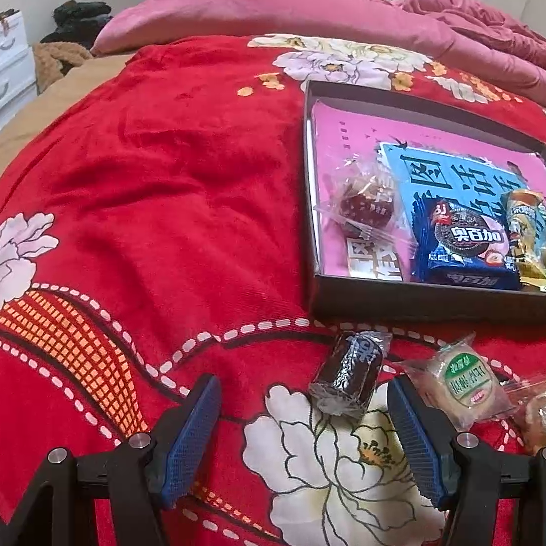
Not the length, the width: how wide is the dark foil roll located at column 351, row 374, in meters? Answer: 0.023 meters
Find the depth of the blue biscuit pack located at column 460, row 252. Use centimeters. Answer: Roughly 15.0 centimeters from the viewpoint.
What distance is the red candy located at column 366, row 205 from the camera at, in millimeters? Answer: I'd estimate 158 millimeters.
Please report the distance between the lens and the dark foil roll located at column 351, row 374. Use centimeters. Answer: I'd estimate 11.9 centimeters.
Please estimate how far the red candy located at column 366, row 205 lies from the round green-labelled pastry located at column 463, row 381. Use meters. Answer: Straight line: 0.102 meters.
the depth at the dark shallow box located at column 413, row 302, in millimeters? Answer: I'd say 138 millimeters.
